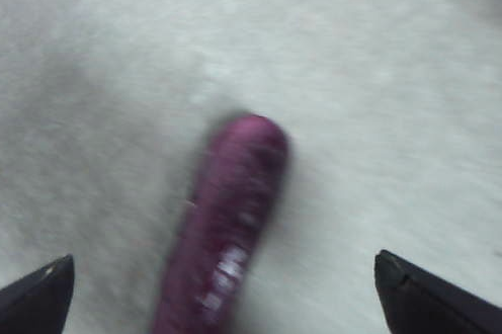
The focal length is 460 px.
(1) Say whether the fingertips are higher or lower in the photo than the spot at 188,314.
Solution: higher
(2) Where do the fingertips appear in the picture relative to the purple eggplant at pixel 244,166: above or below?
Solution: below
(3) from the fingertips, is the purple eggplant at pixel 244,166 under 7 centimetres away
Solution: no
